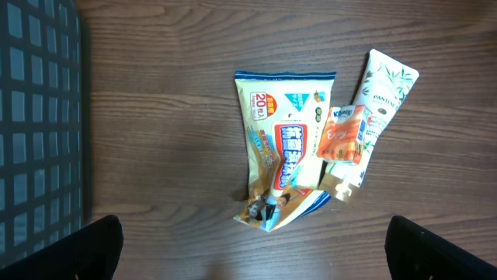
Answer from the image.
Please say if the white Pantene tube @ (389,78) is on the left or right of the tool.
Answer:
right
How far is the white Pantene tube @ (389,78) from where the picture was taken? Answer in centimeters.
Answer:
34.2
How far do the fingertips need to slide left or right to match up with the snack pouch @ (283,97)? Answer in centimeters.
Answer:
right 4.5
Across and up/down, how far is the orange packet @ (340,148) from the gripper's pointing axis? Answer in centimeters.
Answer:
right 11.9; down 8.1
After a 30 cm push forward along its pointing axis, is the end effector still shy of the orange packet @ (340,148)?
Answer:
no
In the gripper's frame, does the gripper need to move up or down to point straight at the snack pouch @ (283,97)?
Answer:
down
